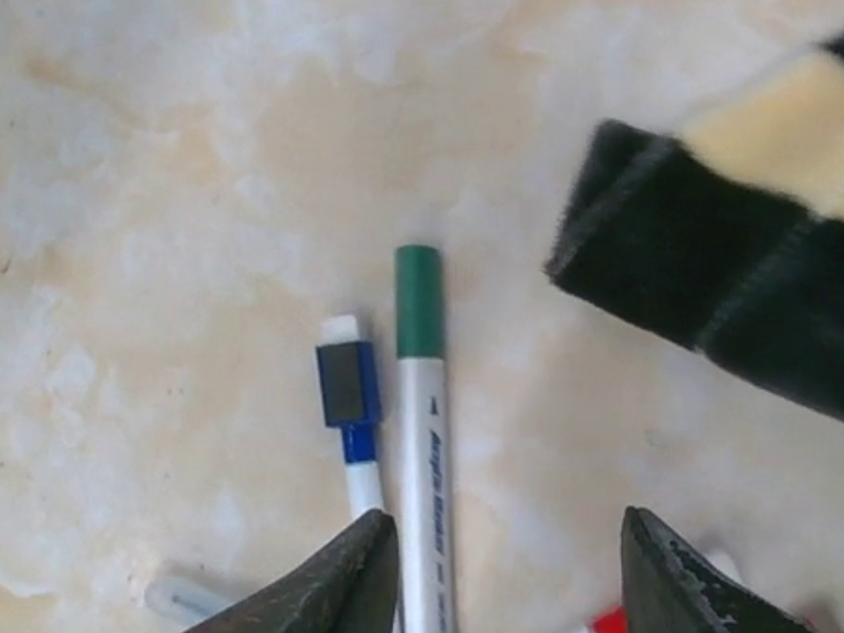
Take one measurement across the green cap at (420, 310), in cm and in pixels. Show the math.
Real size ~ 3.0 cm
Edges: (419, 245), (421, 356)
Apparent size = sqrt((421 - 419)**2 + (356 - 245)**2) = 111 px
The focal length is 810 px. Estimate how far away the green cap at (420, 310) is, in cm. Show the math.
Depth = focal length * real size / apparent size = 810 * 3.0 / 111 = 21.9 cm
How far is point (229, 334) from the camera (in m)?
0.234
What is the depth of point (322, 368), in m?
0.217
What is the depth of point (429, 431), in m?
0.223
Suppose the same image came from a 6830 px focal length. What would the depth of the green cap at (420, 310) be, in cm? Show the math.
Depth = focal length * real size / apparent size = 6830 * 3.0 / 111 = 184.6 cm
